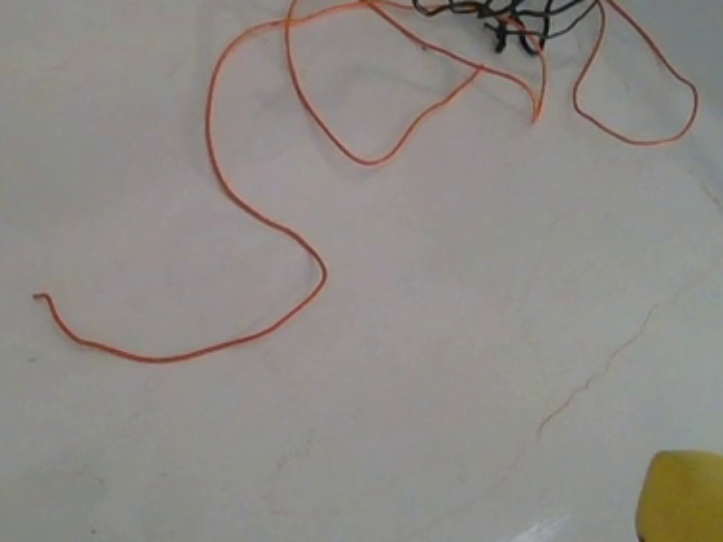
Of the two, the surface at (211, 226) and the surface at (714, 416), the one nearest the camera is the surface at (211, 226).
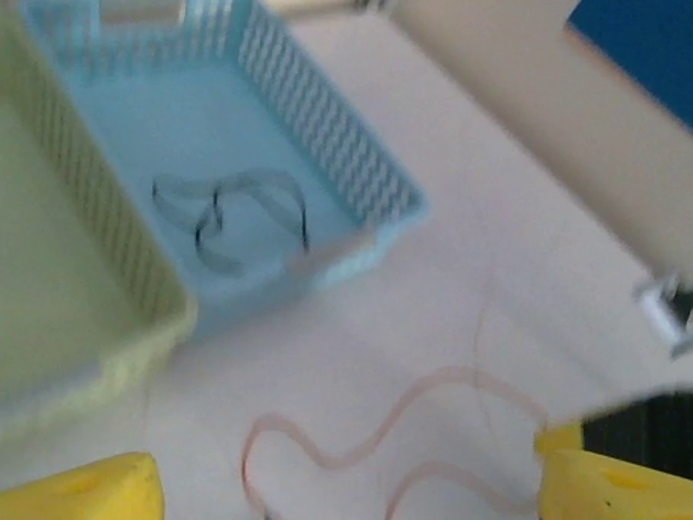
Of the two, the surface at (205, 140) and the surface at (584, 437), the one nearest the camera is the surface at (584, 437).
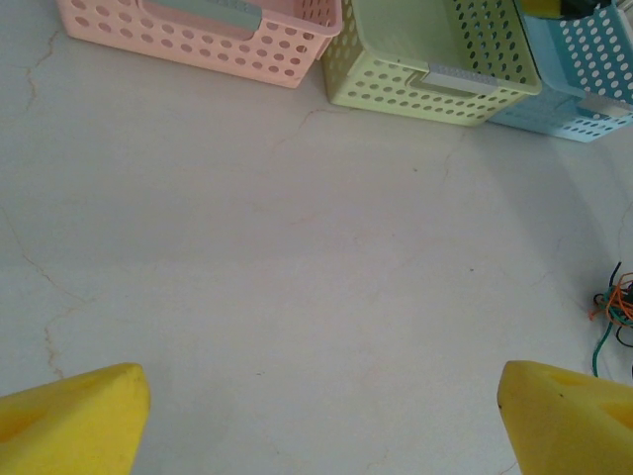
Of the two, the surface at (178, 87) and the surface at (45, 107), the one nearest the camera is the surface at (45, 107).
